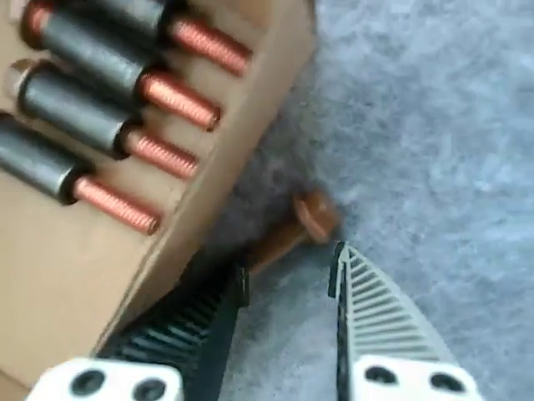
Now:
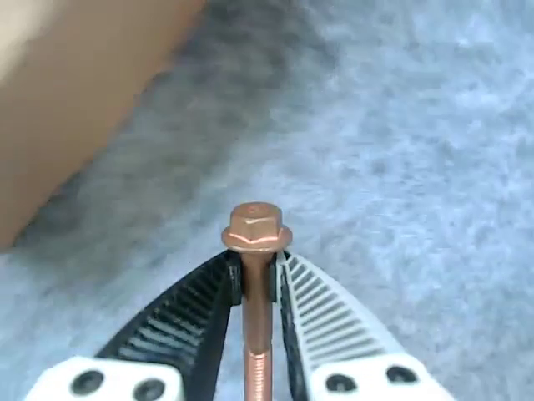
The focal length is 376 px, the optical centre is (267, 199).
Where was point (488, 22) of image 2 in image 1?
[503, 159]
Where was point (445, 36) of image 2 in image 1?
[460, 180]
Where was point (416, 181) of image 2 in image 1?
[462, 317]
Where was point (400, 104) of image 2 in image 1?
[428, 249]
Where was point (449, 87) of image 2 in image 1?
[475, 226]
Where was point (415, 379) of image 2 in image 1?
on the gripper
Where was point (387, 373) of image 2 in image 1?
on the gripper
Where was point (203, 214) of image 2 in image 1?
[255, 375]
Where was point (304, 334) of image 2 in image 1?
on the gripper
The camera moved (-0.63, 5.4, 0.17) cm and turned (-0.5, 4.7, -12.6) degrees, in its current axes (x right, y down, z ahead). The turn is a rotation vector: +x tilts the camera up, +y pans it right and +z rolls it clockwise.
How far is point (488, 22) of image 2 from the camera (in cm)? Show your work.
Same point in image 1: (503, 159)
Lens distortion: small
With the camera's turn undone = (503, 159) rotated by (0.5, -4.7, 12.6) degrees = (465, 204)
Disparity in y = 204 - 22 = 182 px
Pixels from centre = 204 - 199 = 5 px
Depth = (focal length * move down - pixels from centre * move ahead) / disparity = (376 * 5.4 - 5 * 0.17) / 182 = (2030.4 - 0.85) / 182 = 2029.55 / 182 = 11.2 cm
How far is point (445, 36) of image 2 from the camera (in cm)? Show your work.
Same point in image 1: (460, 180)
Lens distortion: small
With the camera's turn undone = (460, 180) rotated by (0.5, -4.7, 12.6) degrees = (423, 215)
Disparity in y = 215 - 36 = 179 px
Pixels from centre = 215 - 199 = 16 px
Depth = (focal length * move down - pixels from centre * move ahead) / disparity = (376 * 5.4 - 16 * 0.17) / 179 = (2030.4 - 2.72) / 179 = 2027.68 / 179 = 11.3 cm
